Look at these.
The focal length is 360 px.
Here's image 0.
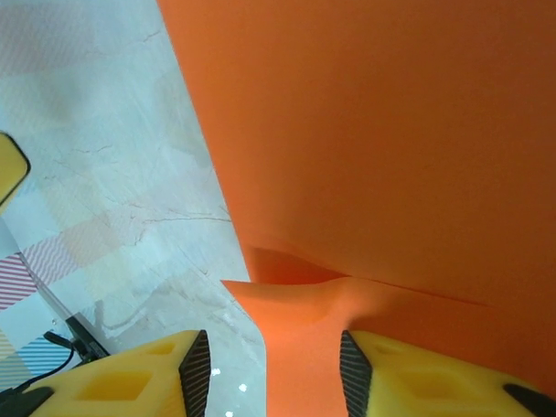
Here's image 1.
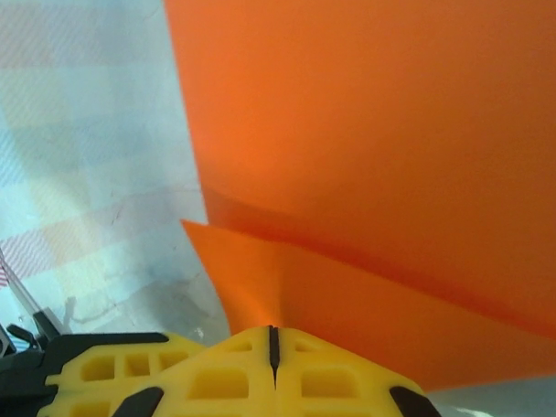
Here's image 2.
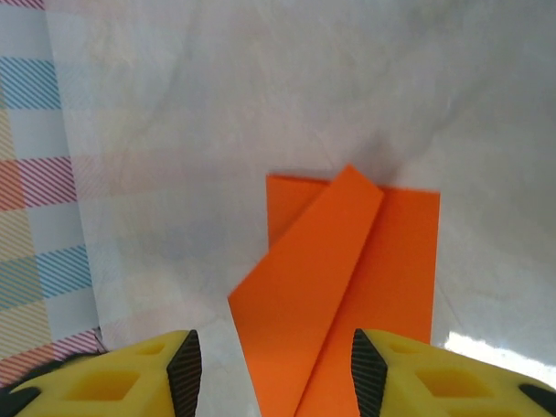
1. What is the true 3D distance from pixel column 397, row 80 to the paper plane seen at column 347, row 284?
8.9 centimeters
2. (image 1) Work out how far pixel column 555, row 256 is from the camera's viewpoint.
5.5 centimeters
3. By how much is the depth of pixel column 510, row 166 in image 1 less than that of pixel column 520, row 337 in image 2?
6.1 centimeters
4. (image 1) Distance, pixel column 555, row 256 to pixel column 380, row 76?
4.0 centimeters
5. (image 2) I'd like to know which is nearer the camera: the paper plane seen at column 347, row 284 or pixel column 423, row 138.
pixel column 423, row 138
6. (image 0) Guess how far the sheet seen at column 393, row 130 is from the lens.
6.1 centimeters
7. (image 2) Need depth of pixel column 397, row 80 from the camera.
13.4 centimeters
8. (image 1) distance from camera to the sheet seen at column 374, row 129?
6.8 centimeters
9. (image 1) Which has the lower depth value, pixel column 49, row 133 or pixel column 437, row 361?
pixel column 437, row 361
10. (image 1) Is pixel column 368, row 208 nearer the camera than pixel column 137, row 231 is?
yes
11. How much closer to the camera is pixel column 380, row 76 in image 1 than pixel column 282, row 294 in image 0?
3.0 centimeters
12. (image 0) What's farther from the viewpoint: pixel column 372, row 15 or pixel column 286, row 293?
pixel column 286, row 293
